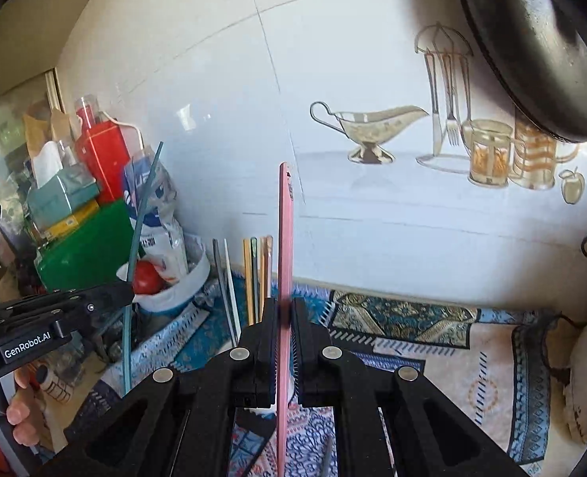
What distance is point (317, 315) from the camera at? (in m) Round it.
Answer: 0.42 m
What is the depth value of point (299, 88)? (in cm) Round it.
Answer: 25 cm
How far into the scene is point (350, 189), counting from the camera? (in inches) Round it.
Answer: 12 in
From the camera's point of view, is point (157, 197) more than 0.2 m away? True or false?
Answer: True
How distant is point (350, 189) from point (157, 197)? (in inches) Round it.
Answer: 12 in
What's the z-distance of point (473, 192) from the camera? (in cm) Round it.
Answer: 23 cm
